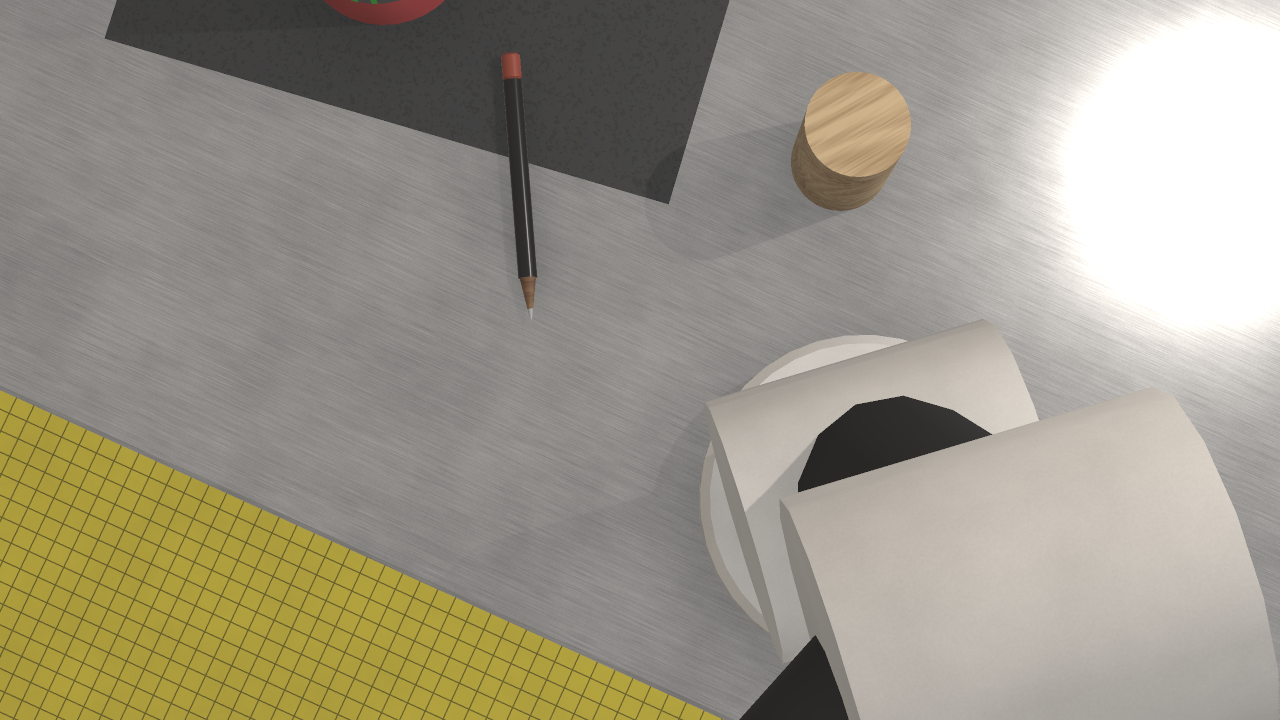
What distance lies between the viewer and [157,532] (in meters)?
1.81

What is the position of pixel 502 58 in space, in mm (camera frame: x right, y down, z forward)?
(-60, -132, 1129)

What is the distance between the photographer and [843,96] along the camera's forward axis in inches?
41.12

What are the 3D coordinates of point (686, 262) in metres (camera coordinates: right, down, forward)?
(0.020, -0.043, 1.127)

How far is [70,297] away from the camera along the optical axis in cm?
112.4

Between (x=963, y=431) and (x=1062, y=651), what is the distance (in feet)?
0.57

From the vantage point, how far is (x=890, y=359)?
988 mm

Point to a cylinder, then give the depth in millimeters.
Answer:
(850, 140), 1043 millimeters

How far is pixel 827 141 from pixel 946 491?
34.4cm

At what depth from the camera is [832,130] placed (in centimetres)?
104.3

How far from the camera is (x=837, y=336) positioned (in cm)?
112.4

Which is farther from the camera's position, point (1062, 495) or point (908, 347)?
point (908, 347)

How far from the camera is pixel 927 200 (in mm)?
1130

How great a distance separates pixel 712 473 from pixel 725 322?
77 millimetres

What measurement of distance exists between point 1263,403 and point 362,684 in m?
0.85

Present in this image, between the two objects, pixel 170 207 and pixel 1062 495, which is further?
pixel 170 207

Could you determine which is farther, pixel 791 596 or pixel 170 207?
pixel 170 207

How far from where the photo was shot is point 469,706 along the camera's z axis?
180.4 cm
